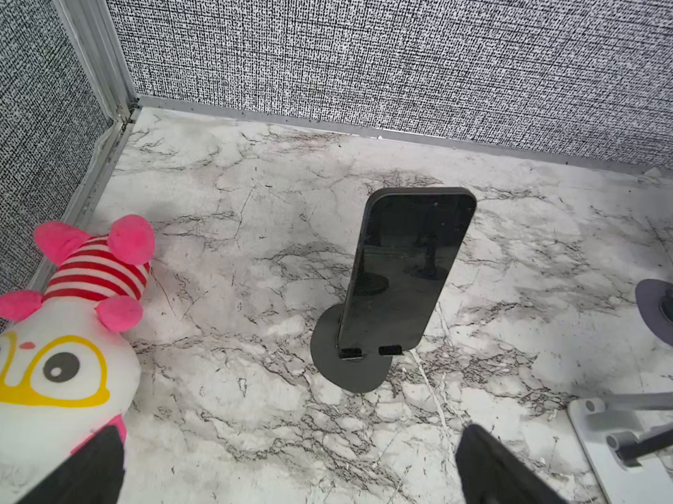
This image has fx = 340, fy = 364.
If this photo were rotated 90 degrees counterclockwise, would the glossy black upright phone be below or above the pink-and-white plush toy? Answer: above
Suppose wrapping paper unrolled sideways across the frame reached the glossy black upright phone first and the pink-and-white plush toy second. Which edge, right or left, did it start at? Answer: right
